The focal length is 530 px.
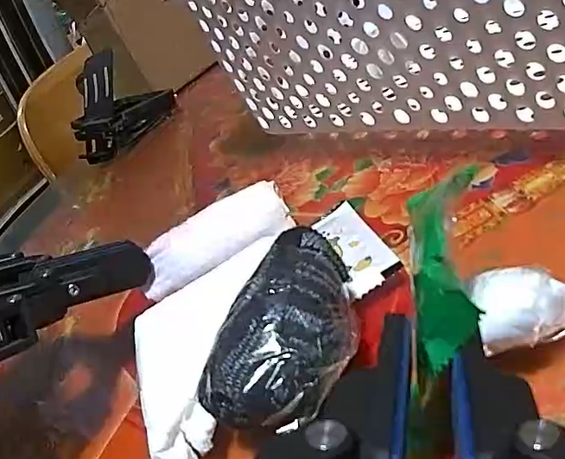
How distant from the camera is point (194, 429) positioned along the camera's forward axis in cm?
16.9

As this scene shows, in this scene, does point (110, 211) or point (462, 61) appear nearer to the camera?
point (462, 61)

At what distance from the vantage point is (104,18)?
56.9 cm

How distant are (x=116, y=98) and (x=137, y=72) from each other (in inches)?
2.70

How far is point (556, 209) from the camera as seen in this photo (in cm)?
18.9

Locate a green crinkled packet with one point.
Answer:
(441, 280)

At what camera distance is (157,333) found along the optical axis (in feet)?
0.675

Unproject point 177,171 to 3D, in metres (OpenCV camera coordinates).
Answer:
(-0.086, -0.045, 0.423)

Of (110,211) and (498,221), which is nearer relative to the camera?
(498,221)

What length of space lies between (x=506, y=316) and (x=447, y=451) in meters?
0.043

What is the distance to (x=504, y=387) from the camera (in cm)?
9.1

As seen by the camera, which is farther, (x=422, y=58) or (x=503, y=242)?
(x=422, y=58)

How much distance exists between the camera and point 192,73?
644 millimetres

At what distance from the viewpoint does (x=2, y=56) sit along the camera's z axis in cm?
89.6

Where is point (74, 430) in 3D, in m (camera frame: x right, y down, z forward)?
(-0.107, 0.097, 0.235)

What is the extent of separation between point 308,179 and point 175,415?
170 mm

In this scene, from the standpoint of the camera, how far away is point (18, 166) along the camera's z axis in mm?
1143

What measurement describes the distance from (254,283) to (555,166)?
0.140 metres
